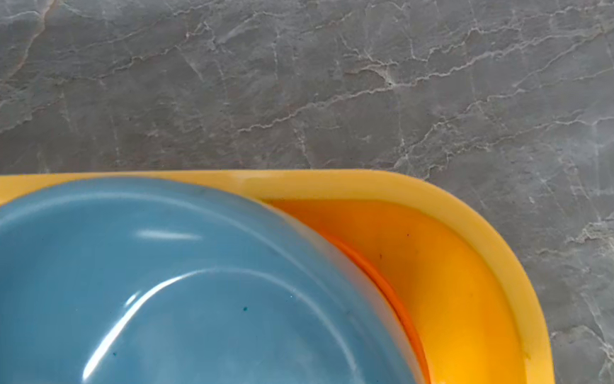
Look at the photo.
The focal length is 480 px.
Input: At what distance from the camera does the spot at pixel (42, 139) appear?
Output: The spot at pixel (42, 139) sits about 24.4 cm away.
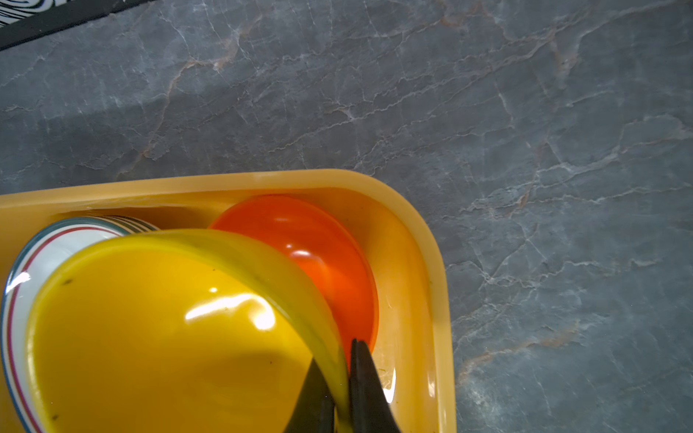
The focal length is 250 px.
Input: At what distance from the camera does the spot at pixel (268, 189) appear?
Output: The spot at pixel (268, 189) sits about 11.8 cm away.
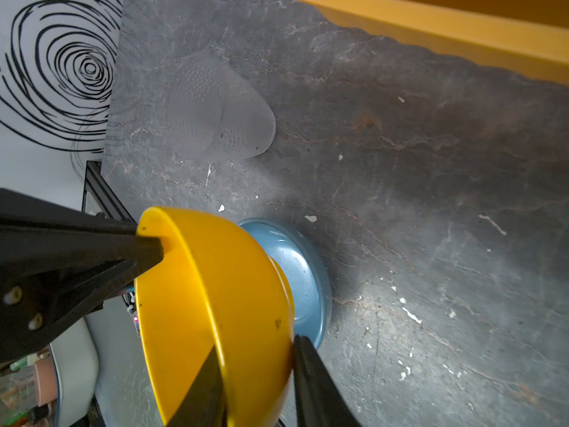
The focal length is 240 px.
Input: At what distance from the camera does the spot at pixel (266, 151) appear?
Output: The spot at pixel (266, 151) sits about 23.8 cm away.
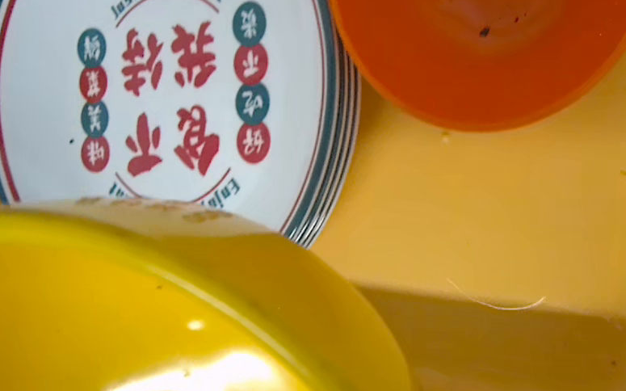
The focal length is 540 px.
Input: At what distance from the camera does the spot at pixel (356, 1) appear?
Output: The spot at pixel (356, 1) sits about 19.8 cm away.
